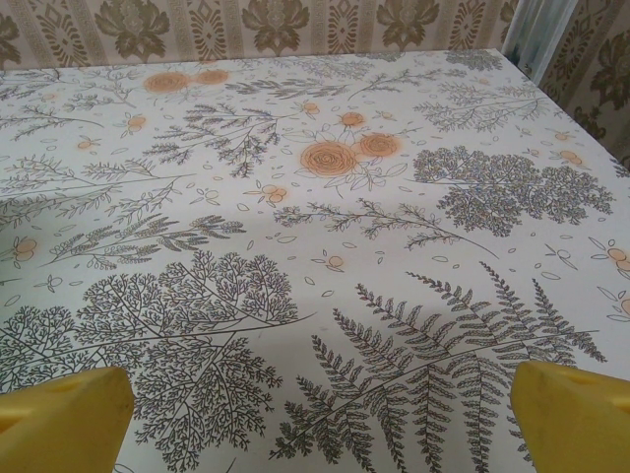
In this picture, how far from the camera is the spot at x=152, y=416 (mm)?
Answer: 157 mm
Given 300 mm, is the spot at x=543, y=282 nearer the camera than that?
Answer: Yep
How much distance separates the camera from the spot at x=60, y=67 (mm)?
Answer: 396 mm
Tell me the distance between the camera and the spot at x=244, y=174. In mm, please.
Answer: 262 mm
Say the depth of the spot at x=316, y=321. In mm, please.
Answer: 188 mm
I want to know how far the spot at x=592, y=358 is from the camera. In mm, please.
Answer: 178 mm
